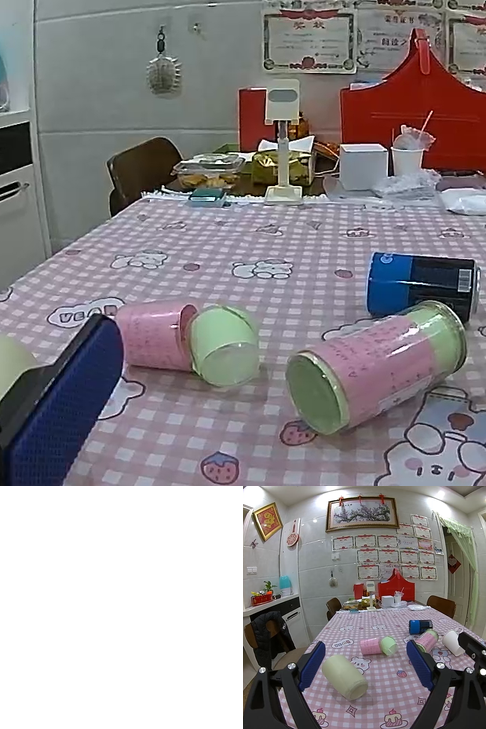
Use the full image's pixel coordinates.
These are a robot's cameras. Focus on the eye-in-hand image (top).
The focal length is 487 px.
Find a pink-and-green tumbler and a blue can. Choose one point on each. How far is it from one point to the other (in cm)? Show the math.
Pink-and-green tumbler: at (374, 366), depth: about 32.0 cm
Blue can: at (421, 281), depth: about 46.9 cm
Offset in the image plane: about 7.1 cm
Depth offset = 46.9 - 32.0 = 14.9 cm
Total distance = sqrt(offset in the image plane^2 + depth offset^2) = sqrt(7.1^2 + 14.9^2) = 16.5 cm
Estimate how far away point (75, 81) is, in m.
1.476
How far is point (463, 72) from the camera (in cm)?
137.8
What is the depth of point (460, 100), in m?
1.195
